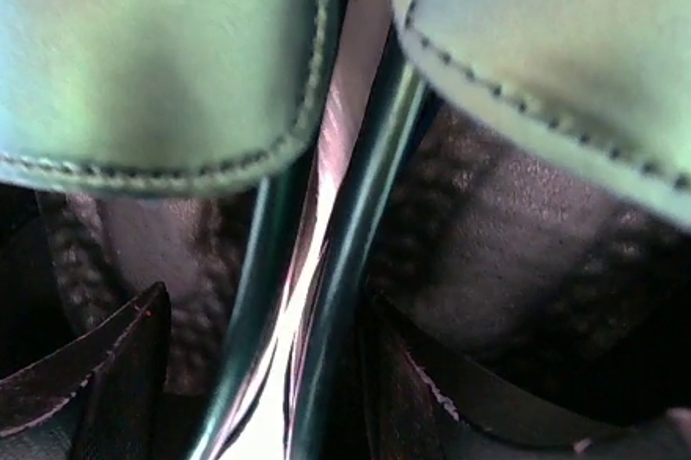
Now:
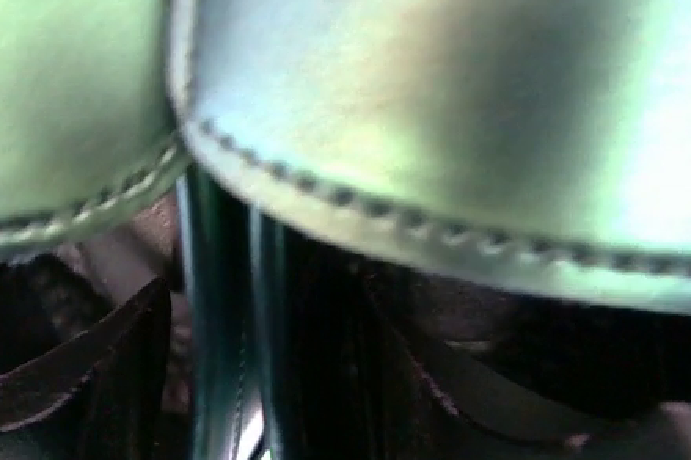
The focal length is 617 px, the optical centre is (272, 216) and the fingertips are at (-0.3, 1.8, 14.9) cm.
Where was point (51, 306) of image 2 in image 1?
[60, 265]
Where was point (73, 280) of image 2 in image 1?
[87, 245]
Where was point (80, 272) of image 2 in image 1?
[96, 239]
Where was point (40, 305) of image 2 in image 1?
[51, 261]
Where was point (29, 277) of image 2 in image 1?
[49, 232]
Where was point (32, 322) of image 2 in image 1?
[40, 276]
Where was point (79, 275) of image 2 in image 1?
[94, 242]
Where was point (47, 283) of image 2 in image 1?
[63, 243]
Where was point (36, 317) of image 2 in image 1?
[45, 272]
